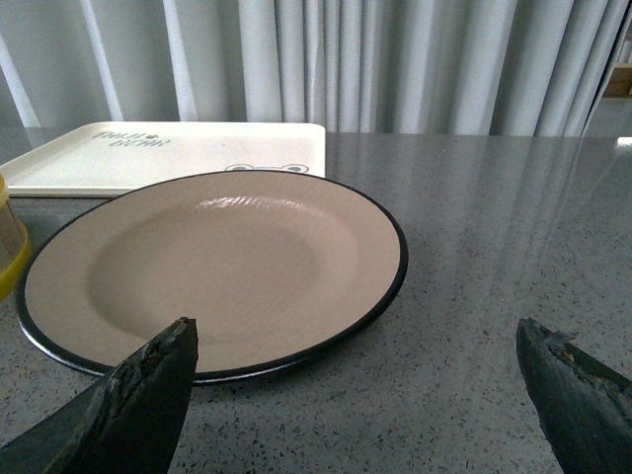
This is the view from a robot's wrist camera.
**The yellow-rimmed wooden steamer basket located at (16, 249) closer than 20 centimetres to the fingertips?**
No.

**Hey, is the plate located at (281, 261) within 8 centimetres of your fingertips right now?**
No.

